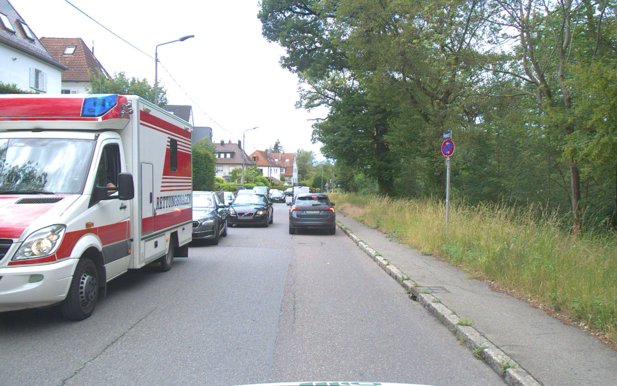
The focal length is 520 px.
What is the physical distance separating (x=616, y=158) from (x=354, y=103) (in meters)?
23.6

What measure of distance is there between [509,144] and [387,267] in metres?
8.62

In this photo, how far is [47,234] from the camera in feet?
18.5

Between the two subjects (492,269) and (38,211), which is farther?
(492,269)

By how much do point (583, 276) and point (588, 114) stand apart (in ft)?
23.9

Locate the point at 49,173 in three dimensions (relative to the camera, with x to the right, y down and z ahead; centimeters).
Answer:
(-384, -23, 753)

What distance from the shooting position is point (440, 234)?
1240 cm

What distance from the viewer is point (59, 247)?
5.49 metres

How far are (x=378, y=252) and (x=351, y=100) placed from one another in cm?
2352

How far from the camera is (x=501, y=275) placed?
8333mm

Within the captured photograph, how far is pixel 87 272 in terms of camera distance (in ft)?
20.2

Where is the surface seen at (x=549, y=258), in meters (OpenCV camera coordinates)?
(3.29, 0.91, 7.25)

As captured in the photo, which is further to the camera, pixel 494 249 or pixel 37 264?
pixel 494 249

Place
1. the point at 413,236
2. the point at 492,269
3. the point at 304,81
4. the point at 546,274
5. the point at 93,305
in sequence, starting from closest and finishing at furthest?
the point at 93,305 < the point at 546,274 < the point at 492,269 < the point at 413,236 < the point at 304,81

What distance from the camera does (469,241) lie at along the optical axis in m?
10.6

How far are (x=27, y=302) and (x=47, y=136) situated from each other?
2.36 metres

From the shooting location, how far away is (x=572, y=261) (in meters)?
7.04

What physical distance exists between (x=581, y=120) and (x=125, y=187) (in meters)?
10.4

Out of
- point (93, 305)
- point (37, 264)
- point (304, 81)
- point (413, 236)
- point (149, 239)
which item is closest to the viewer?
point (37, 264)

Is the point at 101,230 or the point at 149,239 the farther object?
the point at 149,239

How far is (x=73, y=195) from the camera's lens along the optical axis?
616 centimetres

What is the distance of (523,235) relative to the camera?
868 centimetres

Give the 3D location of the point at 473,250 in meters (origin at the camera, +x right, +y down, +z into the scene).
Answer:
(3.21, 1.17, 10.44)
